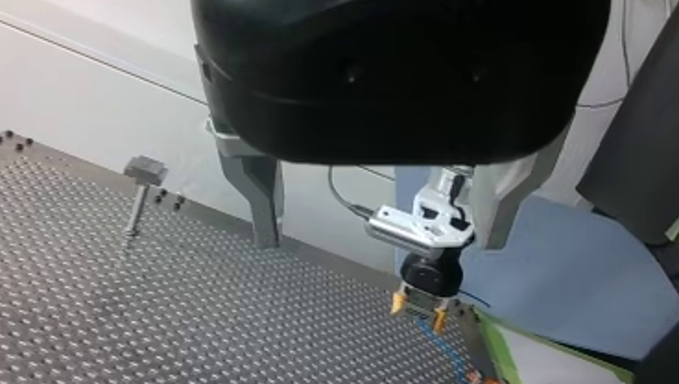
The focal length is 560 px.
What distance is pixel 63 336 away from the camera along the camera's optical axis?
550 millimetres

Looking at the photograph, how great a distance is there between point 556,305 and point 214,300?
0.69m

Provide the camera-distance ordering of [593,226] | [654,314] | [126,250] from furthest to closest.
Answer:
[593,226] > [654,314] > [126,250]

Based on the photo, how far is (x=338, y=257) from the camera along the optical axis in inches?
37.45

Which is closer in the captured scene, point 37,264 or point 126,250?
point 37,264

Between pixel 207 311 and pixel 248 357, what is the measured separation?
0.08 metres

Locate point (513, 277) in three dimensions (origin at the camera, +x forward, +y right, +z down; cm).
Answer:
(111.8, 34.8, 17.2)

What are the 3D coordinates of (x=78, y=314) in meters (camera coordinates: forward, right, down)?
(0.586, -0.273, 0.129)

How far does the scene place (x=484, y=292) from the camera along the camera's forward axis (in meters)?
1.06

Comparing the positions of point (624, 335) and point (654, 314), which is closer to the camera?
point (624, 335)

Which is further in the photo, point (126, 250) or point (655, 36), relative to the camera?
point (655, 36)

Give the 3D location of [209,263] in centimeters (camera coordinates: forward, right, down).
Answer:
(77.2, -18.0, 9.8)

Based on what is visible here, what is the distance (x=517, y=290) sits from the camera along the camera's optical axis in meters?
1.09

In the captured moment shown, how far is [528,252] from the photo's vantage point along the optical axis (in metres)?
1.20

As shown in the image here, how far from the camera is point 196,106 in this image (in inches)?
52.08

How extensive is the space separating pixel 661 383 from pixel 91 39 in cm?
137.6

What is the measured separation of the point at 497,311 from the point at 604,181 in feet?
2.32

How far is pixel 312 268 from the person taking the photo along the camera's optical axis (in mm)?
877

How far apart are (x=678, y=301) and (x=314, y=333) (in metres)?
0.90

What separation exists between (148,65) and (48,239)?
753 mm

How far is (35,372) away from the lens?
50.0cm

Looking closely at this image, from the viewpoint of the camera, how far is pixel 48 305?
579 mm

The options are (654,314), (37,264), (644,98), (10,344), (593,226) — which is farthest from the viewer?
(644,98)
